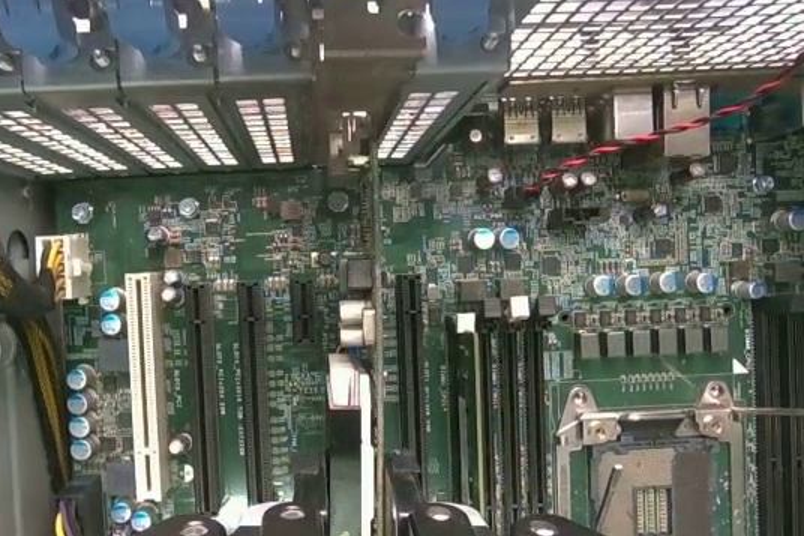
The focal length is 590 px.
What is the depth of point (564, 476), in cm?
23.4
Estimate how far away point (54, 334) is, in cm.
22.3
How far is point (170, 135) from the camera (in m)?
0.17
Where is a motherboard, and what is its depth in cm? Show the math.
Pixel: (558, 341)
Opposite edges: (66, 346), (756, 346)
Size in pixels = 756 - 66 = 690 px
True size ≈ 27.6 cm
Distance = focal length * true size / size in pixels = 590 * 27.6 / 690 = 23.6 cm
